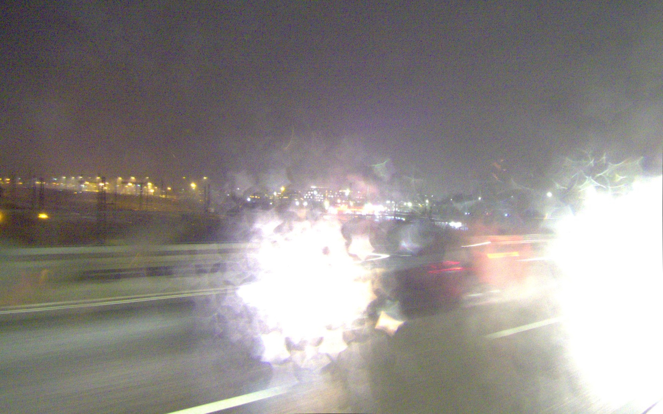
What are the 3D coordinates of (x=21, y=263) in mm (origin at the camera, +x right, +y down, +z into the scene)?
(-4884, 804, 5319)

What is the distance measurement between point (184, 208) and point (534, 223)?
18.0m

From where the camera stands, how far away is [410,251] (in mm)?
4748

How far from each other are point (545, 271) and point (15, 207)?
12.5 meters

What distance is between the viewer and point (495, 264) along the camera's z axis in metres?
5.68

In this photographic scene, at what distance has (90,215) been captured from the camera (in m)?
8.17

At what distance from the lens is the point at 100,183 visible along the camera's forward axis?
56276 mm

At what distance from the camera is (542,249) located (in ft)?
42.3

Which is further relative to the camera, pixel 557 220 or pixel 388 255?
pixel 557 220

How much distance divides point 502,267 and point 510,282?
0.53 m

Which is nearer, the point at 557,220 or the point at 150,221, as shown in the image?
the point at 150,221

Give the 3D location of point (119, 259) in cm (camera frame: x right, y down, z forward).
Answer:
(-371, 83, 589)

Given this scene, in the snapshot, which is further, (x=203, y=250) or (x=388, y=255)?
(x=203, y=250)

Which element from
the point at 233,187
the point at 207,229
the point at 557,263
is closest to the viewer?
the point at 207,229

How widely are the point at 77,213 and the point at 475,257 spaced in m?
8.78

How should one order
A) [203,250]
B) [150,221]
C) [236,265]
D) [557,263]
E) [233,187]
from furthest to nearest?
[233,187] > [557,263] > [150,221] > [236,265] > [203,250]

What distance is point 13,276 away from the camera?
19.1ft

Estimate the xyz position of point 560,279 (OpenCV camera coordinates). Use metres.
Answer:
(5.14, 1.52, 7.70)

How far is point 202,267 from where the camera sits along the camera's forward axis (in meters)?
7.19

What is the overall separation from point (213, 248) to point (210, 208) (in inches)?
118

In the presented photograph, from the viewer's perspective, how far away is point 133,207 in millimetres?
8552

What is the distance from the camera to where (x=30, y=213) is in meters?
7.65

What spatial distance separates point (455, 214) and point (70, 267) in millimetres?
13118
